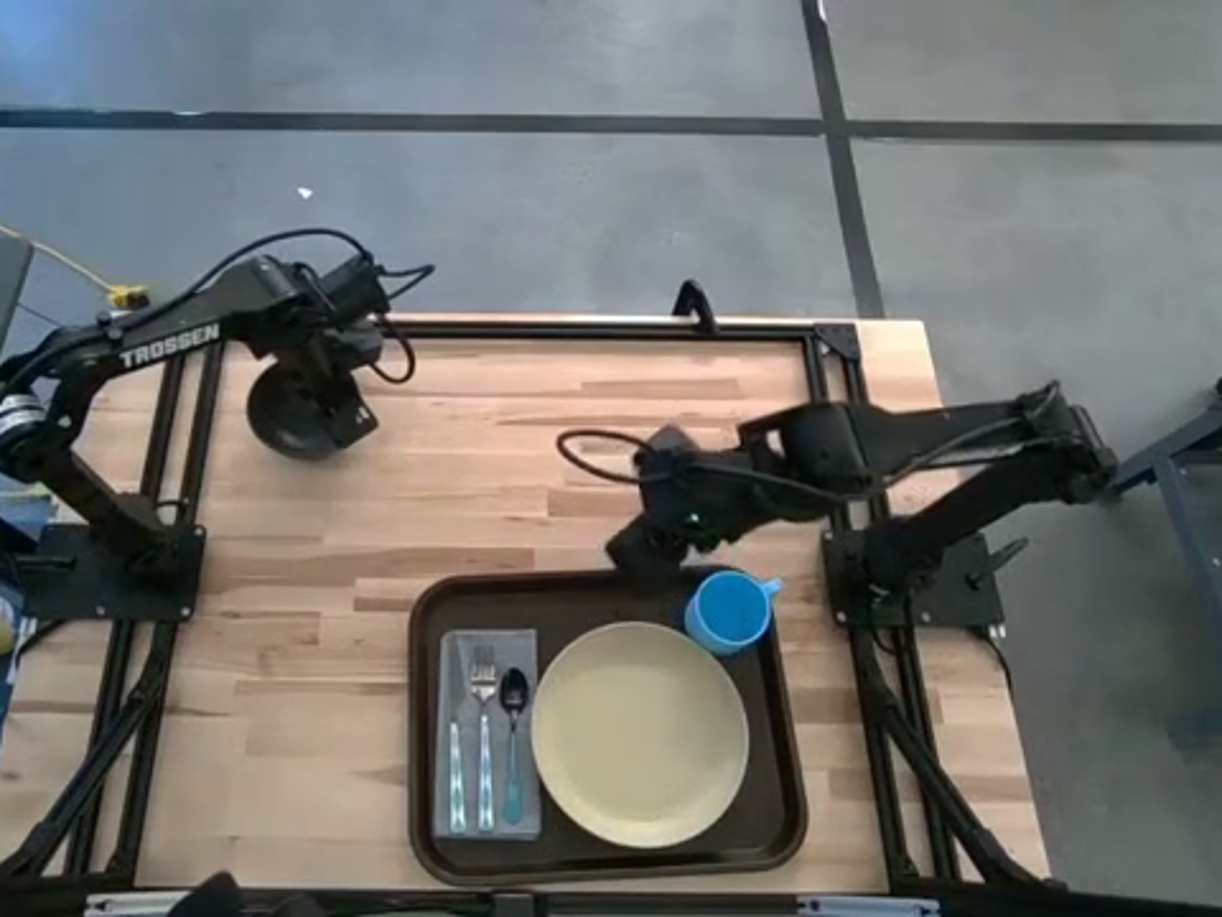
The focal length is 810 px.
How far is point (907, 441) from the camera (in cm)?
60.7
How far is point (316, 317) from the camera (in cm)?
79.4
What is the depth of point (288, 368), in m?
0.869
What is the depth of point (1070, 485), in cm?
65.6
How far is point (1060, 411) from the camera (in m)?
0.624
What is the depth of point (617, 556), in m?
0.697
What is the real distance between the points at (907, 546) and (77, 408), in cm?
83.9
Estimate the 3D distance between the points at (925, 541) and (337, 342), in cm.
67.0
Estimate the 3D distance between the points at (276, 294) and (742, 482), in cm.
45.0
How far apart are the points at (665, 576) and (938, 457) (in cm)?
23.1
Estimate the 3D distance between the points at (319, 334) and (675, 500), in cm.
42.8
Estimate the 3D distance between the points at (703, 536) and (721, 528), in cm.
2.4
